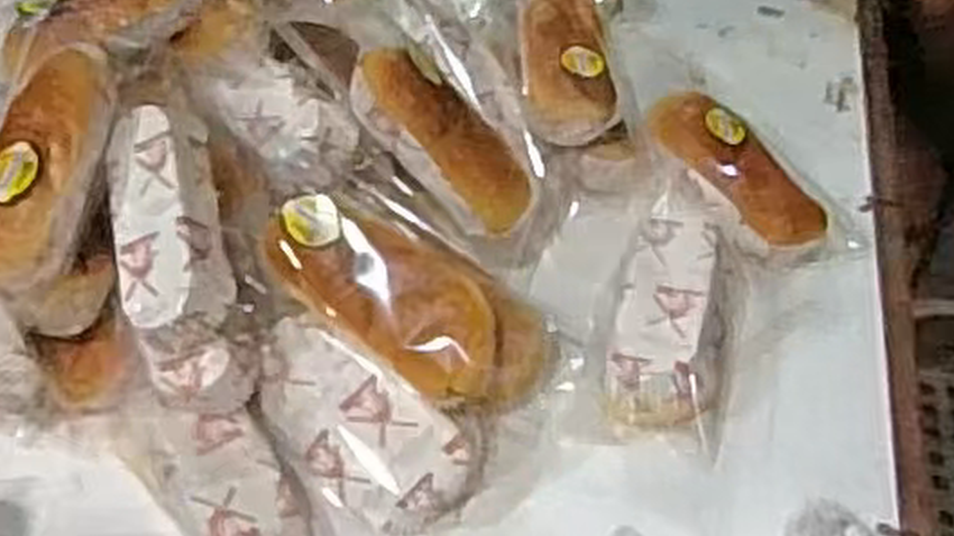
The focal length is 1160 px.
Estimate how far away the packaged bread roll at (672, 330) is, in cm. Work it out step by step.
Opposite edges: (675, 192), (656, 433)
Real size: about 15.0 cm
Size in pixels = sqrt((675 - 656)^2 + (433 - 192)^2) = 242 px
Distance = focal length * real size / size in pixels = 1160 * 15.0 / 242 = 71.9 cm
